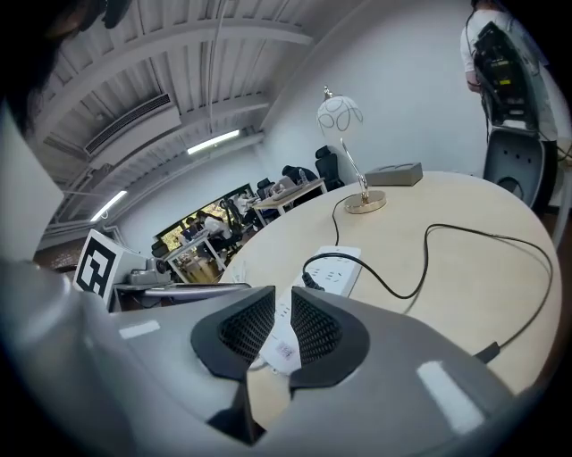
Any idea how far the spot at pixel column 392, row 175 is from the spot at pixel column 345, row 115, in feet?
1.1
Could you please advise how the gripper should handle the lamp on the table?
Please grip it gently by its slim stem or base, avoiding the delicate shade and keeping its cord from snagging.
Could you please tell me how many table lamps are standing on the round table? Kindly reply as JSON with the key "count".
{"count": 1}
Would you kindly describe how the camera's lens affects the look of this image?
The wide fisheye lens bends straight lines and leaves dark, rounded corners around the picture.
